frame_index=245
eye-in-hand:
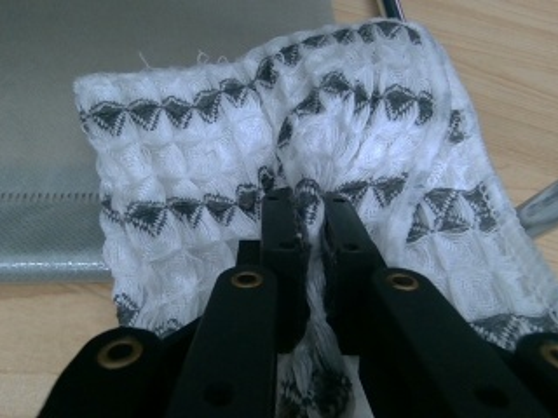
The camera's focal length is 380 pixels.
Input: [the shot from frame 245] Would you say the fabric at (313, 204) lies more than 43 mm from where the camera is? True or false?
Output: True.
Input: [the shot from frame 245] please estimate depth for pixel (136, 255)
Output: About 92 mm.
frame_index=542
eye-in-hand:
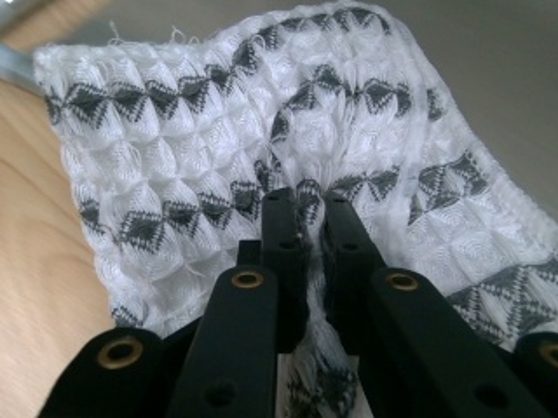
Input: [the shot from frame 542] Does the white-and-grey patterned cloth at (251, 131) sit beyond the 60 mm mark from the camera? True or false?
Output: True.
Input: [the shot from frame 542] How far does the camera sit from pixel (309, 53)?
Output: About 130 mm.
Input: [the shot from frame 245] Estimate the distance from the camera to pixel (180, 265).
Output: About 92 mm.
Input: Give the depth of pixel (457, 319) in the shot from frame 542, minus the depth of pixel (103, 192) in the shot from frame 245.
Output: -36 mm.
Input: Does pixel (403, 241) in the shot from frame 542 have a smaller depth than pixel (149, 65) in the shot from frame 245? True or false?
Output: True.
